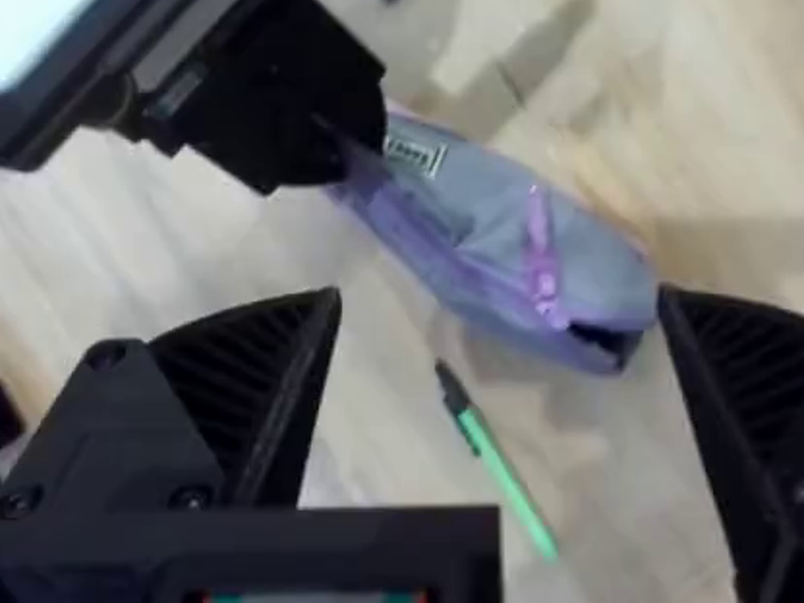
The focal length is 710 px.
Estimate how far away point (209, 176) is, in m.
0.46
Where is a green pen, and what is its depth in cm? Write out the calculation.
Position in the image: (462, 408)
Edges: (437, 365), (552, 559)
Span in the image = √((552 − 437)² + (559 − 365)²) = 226 px
Real span ≈ 14.4 cm
Distance = focal length × real span ÷ span in the image = 710 × 14.4 ÷ 226 = 45.2 cm
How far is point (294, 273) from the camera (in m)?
0.46
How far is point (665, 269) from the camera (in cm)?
43.5
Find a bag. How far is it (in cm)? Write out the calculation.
Position in the image: (516, 258)
Edges: (353, 147), (637, 341)
Span in the image = √((637 − 353)² + (341 − 147)²) = 344 px
Real span ≈ 19.0 cm
Distance = focal length × real span ÷ span in the image = 710 × 19.0 ÷ 344 = 39.2 cm
